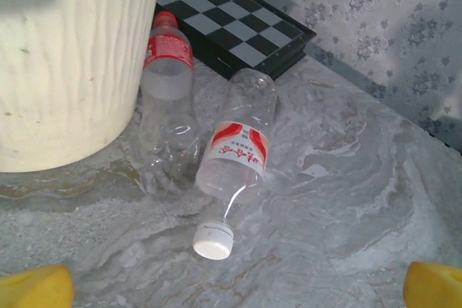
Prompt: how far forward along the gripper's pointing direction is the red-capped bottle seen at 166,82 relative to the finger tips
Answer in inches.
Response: Around 11.2 in

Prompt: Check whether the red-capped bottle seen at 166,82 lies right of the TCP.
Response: No

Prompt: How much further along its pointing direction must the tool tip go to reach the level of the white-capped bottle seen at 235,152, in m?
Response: Around 0.201 m

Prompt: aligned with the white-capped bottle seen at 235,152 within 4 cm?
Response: No

